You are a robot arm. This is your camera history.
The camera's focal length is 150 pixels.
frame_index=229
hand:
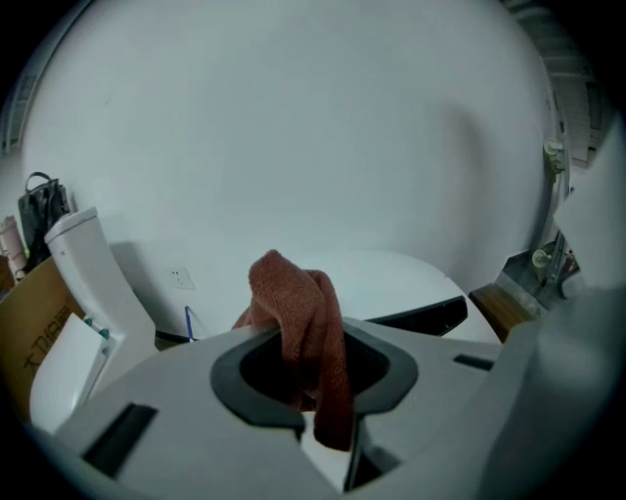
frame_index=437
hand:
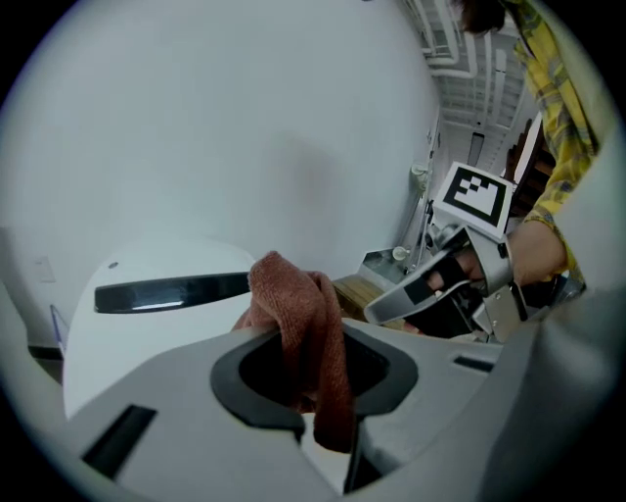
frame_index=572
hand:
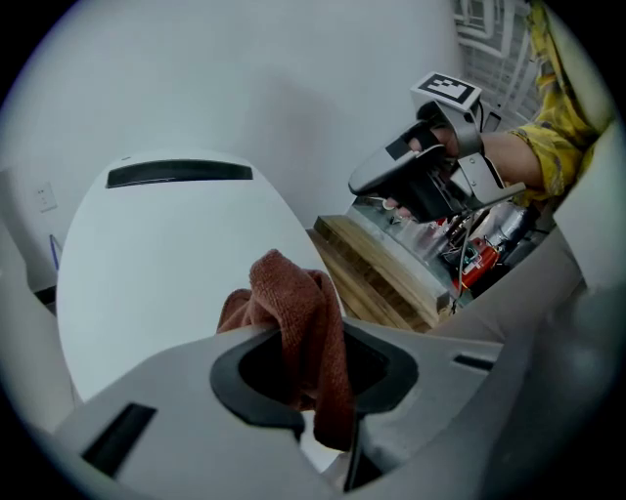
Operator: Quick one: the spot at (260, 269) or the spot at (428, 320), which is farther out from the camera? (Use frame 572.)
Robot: the spot at (428, 320)
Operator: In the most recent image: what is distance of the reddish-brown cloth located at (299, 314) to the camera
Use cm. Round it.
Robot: 8 cm
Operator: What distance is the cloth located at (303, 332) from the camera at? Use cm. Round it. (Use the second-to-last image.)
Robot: 8 cm
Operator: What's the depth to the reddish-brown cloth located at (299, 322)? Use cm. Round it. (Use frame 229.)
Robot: 8 cm
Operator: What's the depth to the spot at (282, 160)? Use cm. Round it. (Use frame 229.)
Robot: 25 cm
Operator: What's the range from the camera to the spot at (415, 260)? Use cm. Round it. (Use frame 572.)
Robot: 92 cm
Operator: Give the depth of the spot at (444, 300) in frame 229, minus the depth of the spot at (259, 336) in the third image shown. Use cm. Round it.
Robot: 11 cm
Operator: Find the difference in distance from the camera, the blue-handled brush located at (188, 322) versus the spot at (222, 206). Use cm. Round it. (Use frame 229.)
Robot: 12 cm
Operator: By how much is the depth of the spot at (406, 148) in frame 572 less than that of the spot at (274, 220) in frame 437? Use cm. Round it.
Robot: 39 cm
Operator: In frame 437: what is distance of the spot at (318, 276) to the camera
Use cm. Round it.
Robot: 11 cm
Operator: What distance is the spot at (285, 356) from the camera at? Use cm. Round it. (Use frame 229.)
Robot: 7 cm
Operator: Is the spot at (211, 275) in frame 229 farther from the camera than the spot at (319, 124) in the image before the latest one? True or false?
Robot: false
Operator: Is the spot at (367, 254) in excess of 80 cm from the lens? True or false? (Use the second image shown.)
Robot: true
